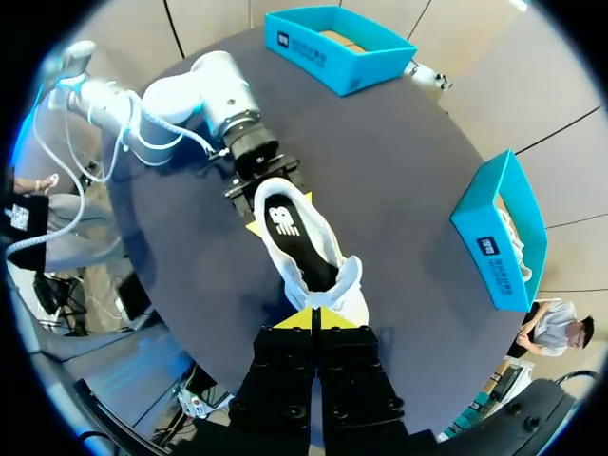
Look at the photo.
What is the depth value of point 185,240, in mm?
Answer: I'd estimate 328 millimetres.
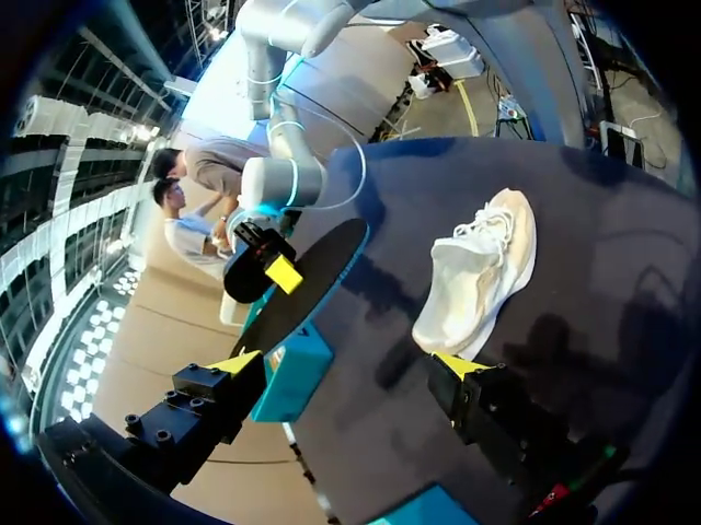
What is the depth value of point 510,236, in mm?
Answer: I'd estimate 256 millimetres.
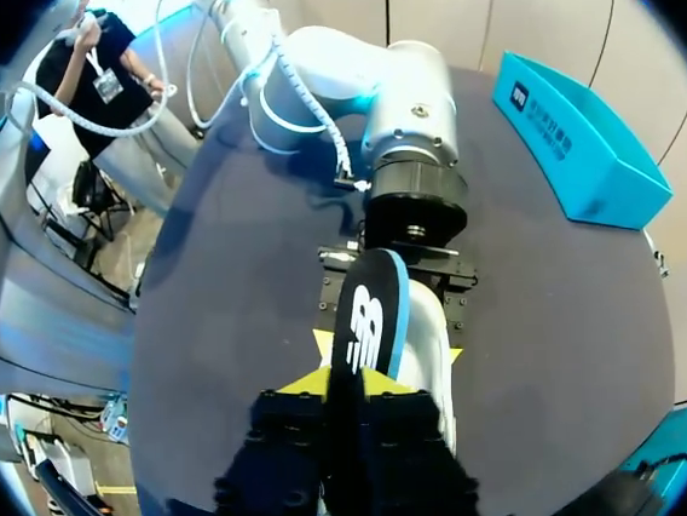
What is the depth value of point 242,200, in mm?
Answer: I'd estimate 335 millimetres.
